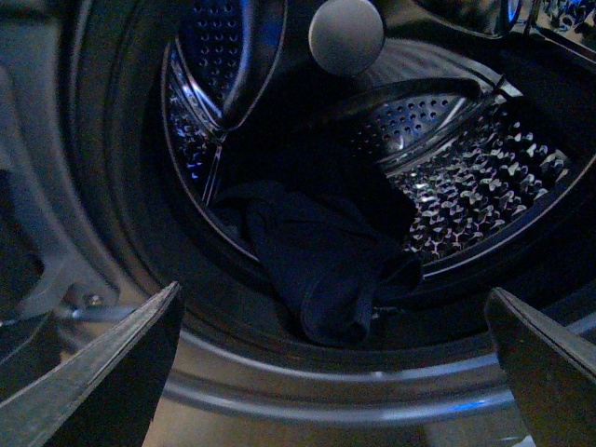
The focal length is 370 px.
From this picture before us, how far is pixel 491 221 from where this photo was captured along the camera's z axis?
50.9 centimetres

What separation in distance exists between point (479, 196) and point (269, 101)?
0.358 metres

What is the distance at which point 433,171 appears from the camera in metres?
0.634

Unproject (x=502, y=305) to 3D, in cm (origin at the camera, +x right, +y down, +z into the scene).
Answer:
(5.2, 1.9, 9.3)

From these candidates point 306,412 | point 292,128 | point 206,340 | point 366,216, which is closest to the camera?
point 206,340

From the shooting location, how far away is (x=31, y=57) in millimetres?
148

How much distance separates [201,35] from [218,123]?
0.426 ft

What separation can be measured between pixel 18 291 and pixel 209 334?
0.131 metres

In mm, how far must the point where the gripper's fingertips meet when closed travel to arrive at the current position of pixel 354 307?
244

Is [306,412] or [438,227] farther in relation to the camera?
[438,227]

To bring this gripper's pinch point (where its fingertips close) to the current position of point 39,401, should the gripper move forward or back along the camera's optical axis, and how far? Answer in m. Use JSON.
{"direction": "back", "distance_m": 0.041}

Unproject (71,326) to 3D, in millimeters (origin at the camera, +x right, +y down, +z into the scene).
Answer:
(-154, 66, 250)

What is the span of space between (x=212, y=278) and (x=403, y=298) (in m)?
0.185

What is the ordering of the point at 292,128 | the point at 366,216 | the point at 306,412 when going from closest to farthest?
the point at 306,412 → the point at 366,216 → the point at 292,128

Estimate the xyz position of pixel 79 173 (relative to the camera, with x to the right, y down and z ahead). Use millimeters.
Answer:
(-109, -28, 184)

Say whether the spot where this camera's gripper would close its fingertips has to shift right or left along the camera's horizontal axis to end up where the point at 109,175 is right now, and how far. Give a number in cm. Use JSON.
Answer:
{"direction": "left", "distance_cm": 10.6}

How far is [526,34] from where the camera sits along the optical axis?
0.495 meters

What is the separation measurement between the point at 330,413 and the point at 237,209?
233 mm

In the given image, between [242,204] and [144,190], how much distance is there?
8.84 inches

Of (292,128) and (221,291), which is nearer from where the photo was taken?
(221,291)

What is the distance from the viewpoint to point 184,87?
557 mm

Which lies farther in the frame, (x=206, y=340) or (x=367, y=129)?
(x=367, y=129)

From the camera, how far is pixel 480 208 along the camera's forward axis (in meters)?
0.533

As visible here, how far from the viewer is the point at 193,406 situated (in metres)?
0.331

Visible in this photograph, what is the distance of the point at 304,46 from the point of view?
0.556 metres

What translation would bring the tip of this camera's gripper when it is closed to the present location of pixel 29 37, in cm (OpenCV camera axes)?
(-11.5, -9.3, 4.2)

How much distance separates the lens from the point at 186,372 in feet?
1.028
